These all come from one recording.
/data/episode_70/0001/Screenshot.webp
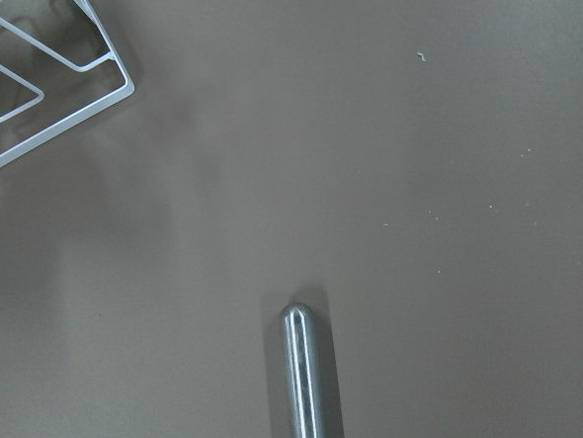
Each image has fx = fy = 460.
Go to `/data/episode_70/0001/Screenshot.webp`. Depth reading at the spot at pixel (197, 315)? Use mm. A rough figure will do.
324 millimeters
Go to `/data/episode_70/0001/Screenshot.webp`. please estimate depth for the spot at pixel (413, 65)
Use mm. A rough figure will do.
333 millimeters
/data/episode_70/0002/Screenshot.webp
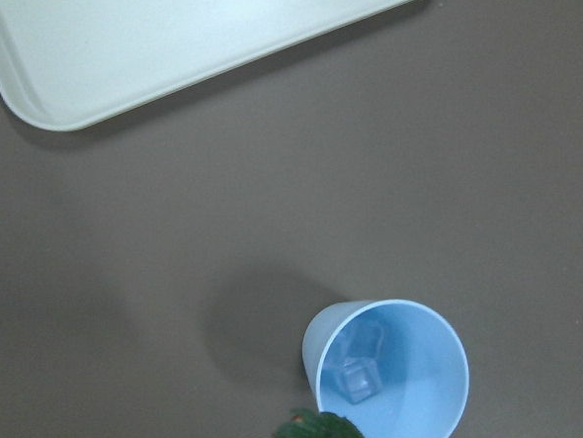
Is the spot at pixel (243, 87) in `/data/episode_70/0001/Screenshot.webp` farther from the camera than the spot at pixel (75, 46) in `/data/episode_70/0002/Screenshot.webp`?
yes
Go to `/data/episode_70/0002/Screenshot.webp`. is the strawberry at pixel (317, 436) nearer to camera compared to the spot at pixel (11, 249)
yes
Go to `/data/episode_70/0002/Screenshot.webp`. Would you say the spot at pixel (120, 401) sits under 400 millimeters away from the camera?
yes
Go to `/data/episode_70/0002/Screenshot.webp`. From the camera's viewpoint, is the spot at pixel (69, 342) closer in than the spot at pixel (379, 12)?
yes
